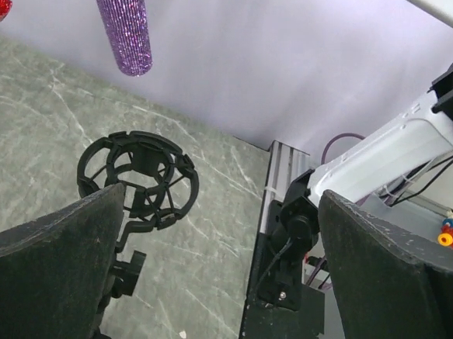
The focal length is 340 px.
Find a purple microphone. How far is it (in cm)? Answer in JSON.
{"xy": [126, 44], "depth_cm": 30.8}
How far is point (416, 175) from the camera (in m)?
0.727
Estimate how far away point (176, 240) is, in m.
0.512
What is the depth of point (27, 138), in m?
0.541
